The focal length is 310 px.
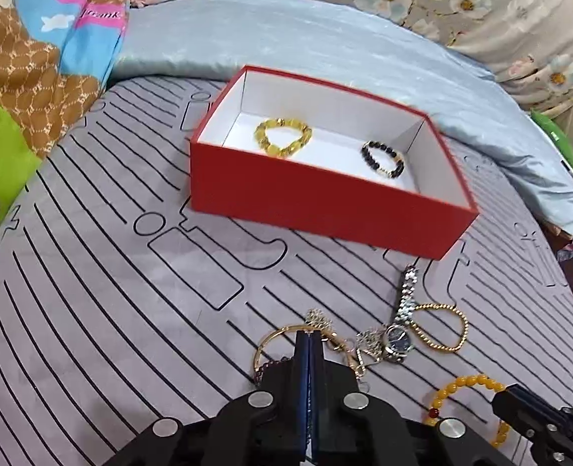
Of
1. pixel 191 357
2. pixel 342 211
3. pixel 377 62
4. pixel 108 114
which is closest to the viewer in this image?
pixel 191 357

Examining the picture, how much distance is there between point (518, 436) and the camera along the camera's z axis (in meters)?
0.157

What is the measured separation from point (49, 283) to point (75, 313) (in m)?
0.036

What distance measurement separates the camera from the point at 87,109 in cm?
34.0

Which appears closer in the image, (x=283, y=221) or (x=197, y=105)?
(x=283, y=221)

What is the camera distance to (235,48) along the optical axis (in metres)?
0.431

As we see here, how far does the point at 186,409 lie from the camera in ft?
0.491

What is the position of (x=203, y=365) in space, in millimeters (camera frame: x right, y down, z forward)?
(-51, 79, 169)

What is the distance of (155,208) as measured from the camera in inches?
9.35

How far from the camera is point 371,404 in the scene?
0.070 metres

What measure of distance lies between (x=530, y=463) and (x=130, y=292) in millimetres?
347

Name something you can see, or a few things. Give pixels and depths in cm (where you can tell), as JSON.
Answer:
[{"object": "yellow bracelet", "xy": [284, 137]}, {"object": "red box", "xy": [329, 204], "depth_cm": 22.4}, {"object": "pale blue quilt", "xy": [309, 44], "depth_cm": 53.2}, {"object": "black bead bracelet", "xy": [382, 160]}]

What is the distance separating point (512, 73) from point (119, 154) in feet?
4.610

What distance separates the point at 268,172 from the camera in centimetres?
20.8

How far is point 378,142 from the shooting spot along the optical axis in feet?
1.227

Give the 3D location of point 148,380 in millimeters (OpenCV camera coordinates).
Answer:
(-84, 85, 155)

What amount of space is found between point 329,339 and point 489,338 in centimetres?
15.3

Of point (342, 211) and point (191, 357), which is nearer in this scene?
point (191, 357)
